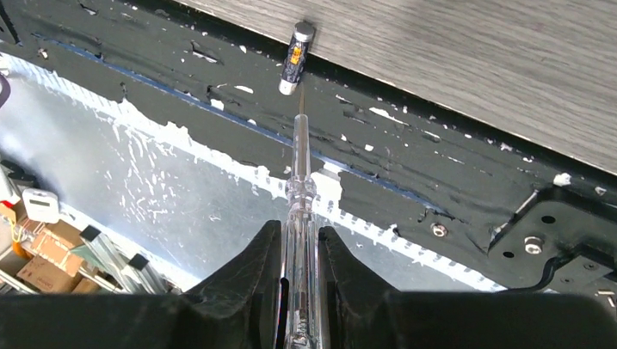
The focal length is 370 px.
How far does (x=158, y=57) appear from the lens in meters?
0.26

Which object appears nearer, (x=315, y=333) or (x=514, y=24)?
(x=315, y=333)

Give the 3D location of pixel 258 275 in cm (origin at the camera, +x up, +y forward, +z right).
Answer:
(-2.4, 8.6, -1.2)

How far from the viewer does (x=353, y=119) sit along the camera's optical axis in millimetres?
219

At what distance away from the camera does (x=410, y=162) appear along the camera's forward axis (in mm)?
222

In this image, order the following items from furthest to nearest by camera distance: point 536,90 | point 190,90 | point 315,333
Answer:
1. point 190,90
2. point 536,90
3. point 315,333

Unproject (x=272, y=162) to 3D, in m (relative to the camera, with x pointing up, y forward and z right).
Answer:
(0.009, 0.283, -0.027)

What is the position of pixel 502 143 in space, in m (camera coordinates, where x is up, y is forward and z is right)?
(0.015, 0.186, 0.098)

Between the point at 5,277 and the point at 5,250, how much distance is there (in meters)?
0.27

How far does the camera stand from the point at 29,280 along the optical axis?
130.44 inches

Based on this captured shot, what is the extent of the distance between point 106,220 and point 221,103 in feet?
1.51

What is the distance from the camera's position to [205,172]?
34.1cm

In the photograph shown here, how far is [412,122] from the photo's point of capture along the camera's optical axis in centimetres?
20.1

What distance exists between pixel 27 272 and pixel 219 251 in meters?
3.88

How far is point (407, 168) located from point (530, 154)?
0.217ft

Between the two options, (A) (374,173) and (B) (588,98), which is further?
(A) (374,173)

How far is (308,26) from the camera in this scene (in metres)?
0.19

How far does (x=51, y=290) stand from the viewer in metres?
3.29

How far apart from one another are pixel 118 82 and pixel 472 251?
29.7cm

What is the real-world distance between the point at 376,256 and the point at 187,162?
0.623 feet

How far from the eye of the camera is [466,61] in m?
0.17

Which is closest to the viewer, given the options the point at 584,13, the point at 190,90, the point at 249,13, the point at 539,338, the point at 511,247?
the point at 539,338

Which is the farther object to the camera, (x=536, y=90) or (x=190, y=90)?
(x=190, y=90)
